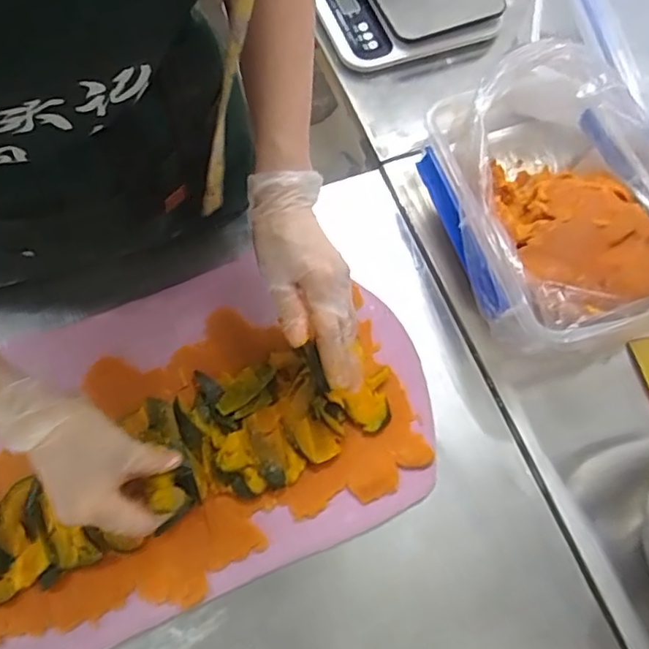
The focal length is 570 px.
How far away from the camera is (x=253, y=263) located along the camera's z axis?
55.9 centimetres

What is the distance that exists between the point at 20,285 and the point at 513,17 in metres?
0.659

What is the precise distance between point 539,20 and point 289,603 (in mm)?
608

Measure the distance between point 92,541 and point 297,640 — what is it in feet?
0.602

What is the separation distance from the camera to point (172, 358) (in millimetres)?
530

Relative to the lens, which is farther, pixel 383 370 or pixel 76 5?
pixel 383 370

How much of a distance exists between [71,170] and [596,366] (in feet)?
1.594

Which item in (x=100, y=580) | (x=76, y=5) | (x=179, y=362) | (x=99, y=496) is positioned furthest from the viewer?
(x=179, y=362)

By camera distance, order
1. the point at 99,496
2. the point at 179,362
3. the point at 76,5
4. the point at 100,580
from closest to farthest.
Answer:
the point at 76,5 < the point at 99,496 < the point at 100,580 < the point at 179,362

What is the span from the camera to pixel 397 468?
1.698 ft

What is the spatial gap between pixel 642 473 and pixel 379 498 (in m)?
0.231

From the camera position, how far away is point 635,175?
541 millimetres

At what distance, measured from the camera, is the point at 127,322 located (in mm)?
551

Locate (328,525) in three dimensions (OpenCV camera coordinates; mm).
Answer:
(0, 169, 504)

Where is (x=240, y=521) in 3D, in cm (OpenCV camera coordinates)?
(-7.4, 16.5, 49.2)

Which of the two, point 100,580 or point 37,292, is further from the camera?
point 37,292

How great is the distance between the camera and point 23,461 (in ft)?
1.610

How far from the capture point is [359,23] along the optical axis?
2.157 feet

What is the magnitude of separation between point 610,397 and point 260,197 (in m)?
0.374

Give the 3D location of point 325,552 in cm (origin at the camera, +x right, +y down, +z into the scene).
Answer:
(-0.3, 19.4, 50.9)

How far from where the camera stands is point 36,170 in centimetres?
35.4

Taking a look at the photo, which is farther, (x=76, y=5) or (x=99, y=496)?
(x=99, y=496)

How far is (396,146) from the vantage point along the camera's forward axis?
0.627 metres
